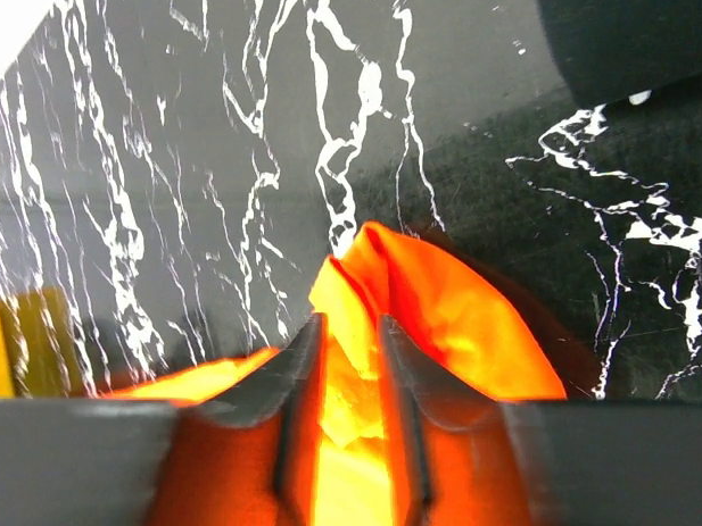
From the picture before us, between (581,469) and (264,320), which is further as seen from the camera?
(264,320)

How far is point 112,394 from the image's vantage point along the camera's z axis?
37.9 centimetres

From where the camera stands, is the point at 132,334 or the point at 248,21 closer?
the point at 248,21

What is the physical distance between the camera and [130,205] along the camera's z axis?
32.2 centimetres

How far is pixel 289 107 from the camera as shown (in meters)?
0.222

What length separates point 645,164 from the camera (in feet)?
0.455

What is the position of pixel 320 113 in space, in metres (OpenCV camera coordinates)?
(-0.014, -0.071, 0.211)

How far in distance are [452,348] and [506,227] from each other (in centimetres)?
5.0

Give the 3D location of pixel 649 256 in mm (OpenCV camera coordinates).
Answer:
(96, -2, 141)

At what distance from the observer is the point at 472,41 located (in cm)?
16.6

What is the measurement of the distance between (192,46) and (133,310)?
19.5cm

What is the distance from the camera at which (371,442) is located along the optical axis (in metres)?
0.194

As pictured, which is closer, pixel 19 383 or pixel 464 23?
pixel 464 23

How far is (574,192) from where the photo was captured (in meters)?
0.152

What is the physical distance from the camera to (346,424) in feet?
0.596

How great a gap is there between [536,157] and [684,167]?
0.044 m

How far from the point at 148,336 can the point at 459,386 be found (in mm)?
299

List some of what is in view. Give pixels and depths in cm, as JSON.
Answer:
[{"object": "folded black t-shirt", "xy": [625, 35], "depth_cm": 12.0}]
